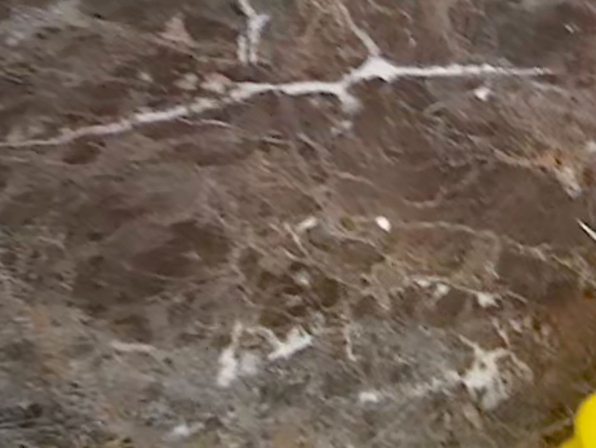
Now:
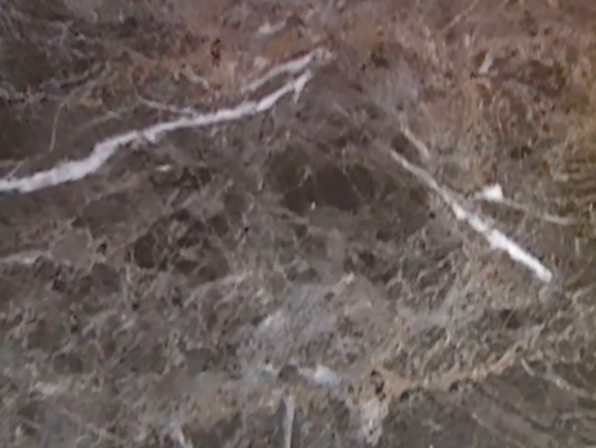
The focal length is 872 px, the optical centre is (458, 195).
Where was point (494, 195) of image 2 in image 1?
out of view
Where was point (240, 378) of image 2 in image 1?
out of view
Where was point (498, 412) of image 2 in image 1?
out of view
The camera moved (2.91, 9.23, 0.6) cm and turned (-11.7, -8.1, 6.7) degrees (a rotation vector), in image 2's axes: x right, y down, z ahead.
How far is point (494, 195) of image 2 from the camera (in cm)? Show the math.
Same point in image 1: out of view, so can't triangulate
Depth ≈ 36.9 cm
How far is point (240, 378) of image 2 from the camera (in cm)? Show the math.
Same point in image 1: out of view, so can't triangulate
Depth ≈ 34.2 cm
